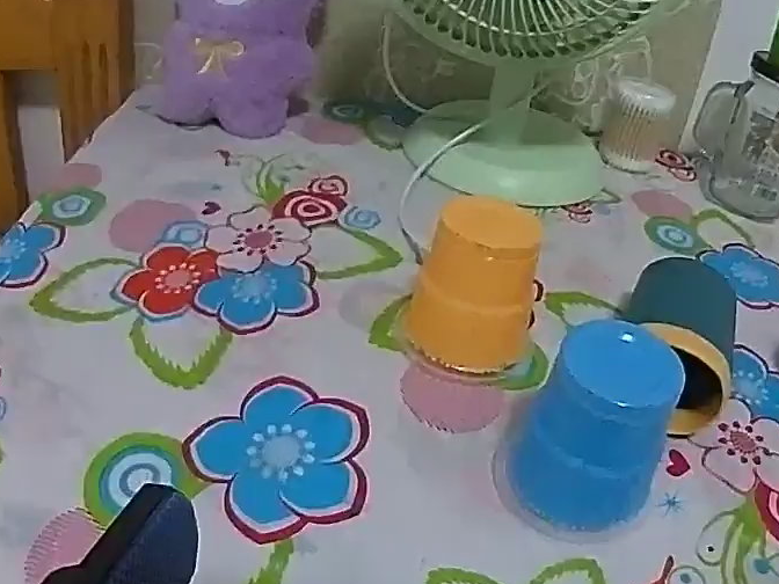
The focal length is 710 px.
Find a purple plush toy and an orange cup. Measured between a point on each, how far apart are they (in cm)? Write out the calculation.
Purple plush toy: at (237, 55), depth ≈ 53.1 cm
Orange cup: at (475, 290), depth ≈ 34.9 cm
Difference across the image ≈ 27.3 cm
Depth difference = 53.1 − 34.9 = 18.2 cm
Total distance = √(difference across the image² + depth difference²) = √(27.3² + 18.2²) = 32.8 cm
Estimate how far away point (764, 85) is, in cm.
56.7
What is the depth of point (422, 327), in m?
0.37
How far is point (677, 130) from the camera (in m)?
0.72
